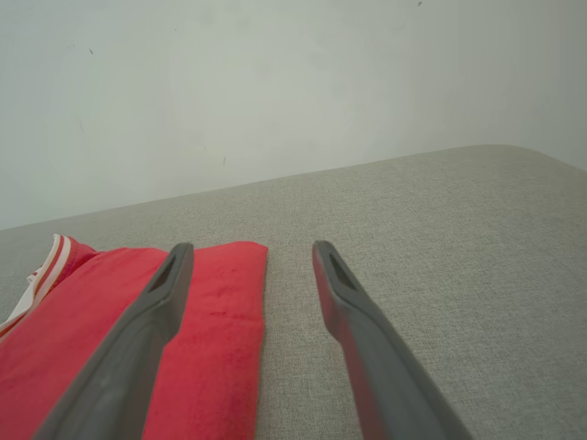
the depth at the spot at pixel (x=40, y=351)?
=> 17.4 cm
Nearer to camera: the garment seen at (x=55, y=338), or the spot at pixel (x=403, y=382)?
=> the spot at pixel (x=403, y=382)
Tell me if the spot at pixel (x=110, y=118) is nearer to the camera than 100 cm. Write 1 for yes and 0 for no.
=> 1
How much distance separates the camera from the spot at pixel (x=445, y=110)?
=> 60.1 cm
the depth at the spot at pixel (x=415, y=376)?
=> 6.2 cm
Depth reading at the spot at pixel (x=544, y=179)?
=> 35.1 cm
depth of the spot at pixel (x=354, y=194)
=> 36.9 cm
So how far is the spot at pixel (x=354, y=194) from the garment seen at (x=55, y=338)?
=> 32.0 cm
